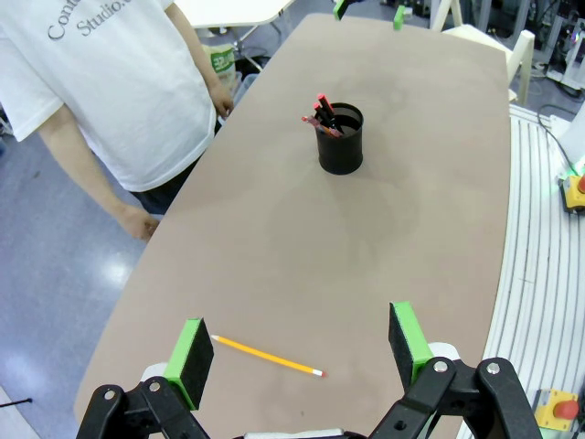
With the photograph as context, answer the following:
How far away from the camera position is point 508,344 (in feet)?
1.700

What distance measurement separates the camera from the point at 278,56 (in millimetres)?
798

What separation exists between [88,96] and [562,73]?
296.1 cm

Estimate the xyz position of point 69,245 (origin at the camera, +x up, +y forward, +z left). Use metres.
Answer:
(-0.134, 1.840, 1.481)

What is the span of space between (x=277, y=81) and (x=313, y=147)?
23.7 cm

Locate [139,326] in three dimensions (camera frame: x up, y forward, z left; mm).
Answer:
(-175, 517, 270)

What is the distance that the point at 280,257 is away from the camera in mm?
538

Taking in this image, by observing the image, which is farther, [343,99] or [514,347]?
[343,99]

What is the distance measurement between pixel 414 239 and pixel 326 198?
0.165 meters

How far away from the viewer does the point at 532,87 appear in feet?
5.921

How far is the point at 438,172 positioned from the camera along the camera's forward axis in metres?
0.564

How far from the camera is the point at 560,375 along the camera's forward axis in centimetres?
46.1

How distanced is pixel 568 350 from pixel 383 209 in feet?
1.663

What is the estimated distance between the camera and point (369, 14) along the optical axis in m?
2.510

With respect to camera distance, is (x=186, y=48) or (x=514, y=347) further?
(x=186, y=48)

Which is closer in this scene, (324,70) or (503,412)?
(503,412)

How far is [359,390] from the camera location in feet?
1.388

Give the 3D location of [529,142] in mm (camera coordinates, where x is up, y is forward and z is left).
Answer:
(222, 712, -630)

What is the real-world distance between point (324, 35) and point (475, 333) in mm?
811

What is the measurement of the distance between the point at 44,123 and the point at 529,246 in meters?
1.030

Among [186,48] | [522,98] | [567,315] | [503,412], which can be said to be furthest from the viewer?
[522,98]

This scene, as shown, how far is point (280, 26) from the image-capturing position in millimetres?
2500

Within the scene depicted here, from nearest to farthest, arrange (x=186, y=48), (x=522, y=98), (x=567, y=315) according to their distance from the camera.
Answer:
(x=567, y=315) → (x=186, y=48) → (x=522, y=98)
